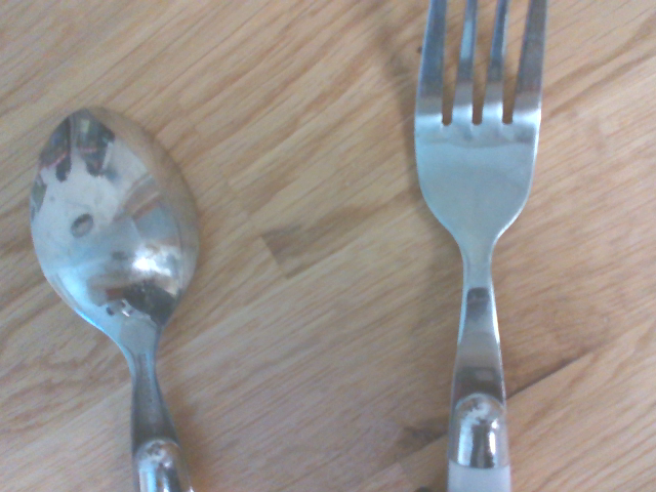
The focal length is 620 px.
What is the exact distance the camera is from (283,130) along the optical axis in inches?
5.65

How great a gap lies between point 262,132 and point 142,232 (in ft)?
0.116

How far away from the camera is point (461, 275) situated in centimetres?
14.2

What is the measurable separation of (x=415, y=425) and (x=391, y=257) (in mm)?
39

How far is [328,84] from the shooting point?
0.467 ft

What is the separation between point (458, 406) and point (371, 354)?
23 millimetres

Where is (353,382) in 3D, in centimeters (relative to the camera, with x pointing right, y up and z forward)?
(0.6, -3.3, 14.4)

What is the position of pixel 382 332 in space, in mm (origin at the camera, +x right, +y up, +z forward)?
(12, -21, 144)

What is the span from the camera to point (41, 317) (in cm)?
15.0

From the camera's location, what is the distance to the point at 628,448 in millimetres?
140

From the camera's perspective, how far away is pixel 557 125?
13.9 centimetres

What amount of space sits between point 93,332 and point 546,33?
0.409 feet

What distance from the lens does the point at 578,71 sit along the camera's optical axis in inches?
5.44

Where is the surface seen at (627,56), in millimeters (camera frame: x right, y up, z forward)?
(65, 40, 137)

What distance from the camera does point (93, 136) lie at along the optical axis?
0.449 ft

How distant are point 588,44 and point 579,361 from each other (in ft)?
0.230

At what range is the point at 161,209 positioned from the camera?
0.449ft

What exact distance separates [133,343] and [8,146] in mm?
58
